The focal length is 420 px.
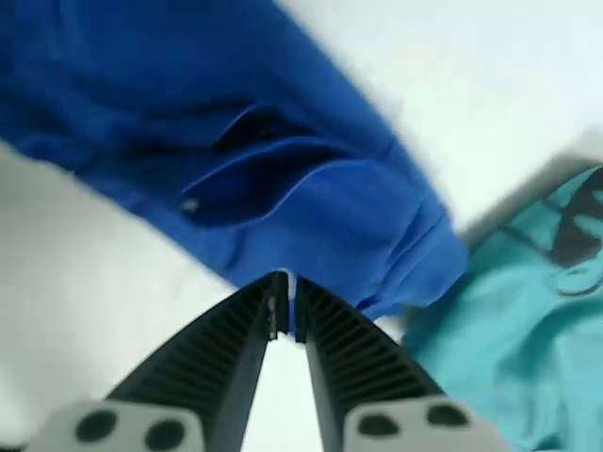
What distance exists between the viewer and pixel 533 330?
207 mm

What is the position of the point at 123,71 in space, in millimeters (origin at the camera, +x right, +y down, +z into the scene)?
(-79, -66, 180)

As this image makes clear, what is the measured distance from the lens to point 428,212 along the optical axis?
0.192 metres

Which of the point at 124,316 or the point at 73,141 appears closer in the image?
the point at 73,141

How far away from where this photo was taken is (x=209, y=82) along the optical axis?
182mm

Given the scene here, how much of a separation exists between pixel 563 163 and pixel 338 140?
106 mm

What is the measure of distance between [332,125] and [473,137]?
0.065m

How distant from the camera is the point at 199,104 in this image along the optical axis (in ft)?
0.603

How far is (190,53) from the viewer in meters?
0.178

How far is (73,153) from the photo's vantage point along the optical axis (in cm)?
18.3

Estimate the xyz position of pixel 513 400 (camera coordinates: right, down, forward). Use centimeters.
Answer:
(10.0, 8.7, 21.2)

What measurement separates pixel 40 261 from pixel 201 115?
0.366ft

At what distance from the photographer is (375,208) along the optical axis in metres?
0.190

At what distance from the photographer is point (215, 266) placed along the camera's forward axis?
0.206m

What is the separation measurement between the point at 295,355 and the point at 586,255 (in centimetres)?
14.9

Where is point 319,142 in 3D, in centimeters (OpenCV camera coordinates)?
(0.4, -3.6, 18.2)

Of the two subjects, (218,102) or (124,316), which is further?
(124,316)

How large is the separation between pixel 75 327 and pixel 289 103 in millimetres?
162

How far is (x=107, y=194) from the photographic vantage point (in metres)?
0.186

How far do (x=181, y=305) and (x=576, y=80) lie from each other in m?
0.214
